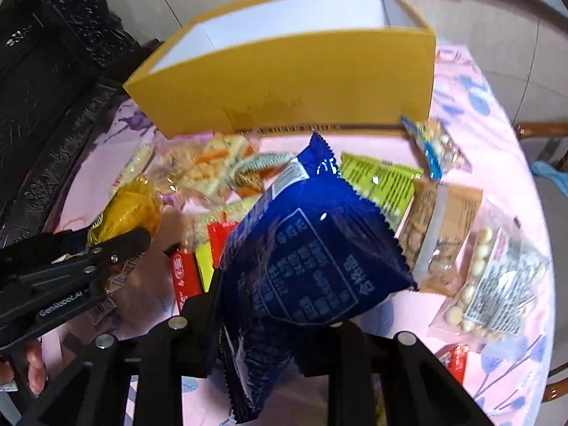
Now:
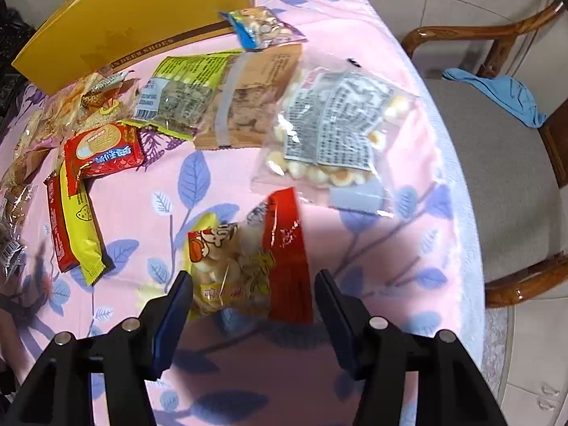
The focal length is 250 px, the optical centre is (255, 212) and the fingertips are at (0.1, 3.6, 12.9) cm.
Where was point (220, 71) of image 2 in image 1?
[410, 199]
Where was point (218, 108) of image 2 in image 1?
[419, 254]
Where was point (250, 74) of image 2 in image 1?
[450, 224]
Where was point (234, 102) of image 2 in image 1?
[435, 254]
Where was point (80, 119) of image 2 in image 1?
[224, 192]
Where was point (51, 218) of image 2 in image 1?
[179, 303]
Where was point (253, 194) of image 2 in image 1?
[432, 338]
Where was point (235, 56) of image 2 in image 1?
[427, 188]
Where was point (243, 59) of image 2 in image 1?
[442, 201]
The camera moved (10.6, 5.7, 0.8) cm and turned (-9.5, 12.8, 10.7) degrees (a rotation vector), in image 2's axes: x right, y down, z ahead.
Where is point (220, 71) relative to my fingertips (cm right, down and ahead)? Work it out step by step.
Match in image 1: (410, 199)
Lens distortion: too large to triangulate
Estimated depth ≈ 18.5 cm
Right of the camera ≈ -2.9 cm
Down from the camera ≈ -11.8 cm
From the fingertips = (right, down, depth) - fingertips = (-2.9, -11.8, 18.5) - (0.1, 3.6, 12.9) = (-3.0, -15.4, 5.6) cm
Would closing now pinch that exact spot? no
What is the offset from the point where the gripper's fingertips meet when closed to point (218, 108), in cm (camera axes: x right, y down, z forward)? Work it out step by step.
Match in image 1: (419, 254)
Lens distortion: too large to triangulate
Estimated depth ≈ 16.2 cm
Right of the camera ≈ -2.6 cm
Down from the camera ≈ -7.2 cm
From the fingertips = (right, down, depth) - fingertips = (-2.6, -7.2, 16.2) - (0.1, 3.6, 12.9) = (-2.7, -10.8, 3.3) cm
Would closing now pinch that exact spot? no
